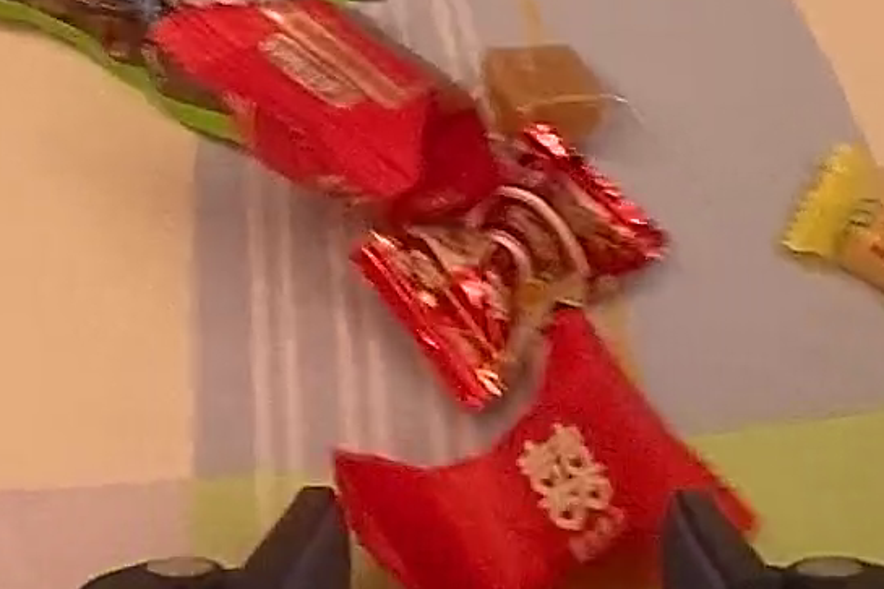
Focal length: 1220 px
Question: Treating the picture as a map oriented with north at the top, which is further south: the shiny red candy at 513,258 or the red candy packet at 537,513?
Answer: the red candy packet

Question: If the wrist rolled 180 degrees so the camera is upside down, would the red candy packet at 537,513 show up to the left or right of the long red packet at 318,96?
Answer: left

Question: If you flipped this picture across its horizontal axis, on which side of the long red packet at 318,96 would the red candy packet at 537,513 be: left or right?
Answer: right

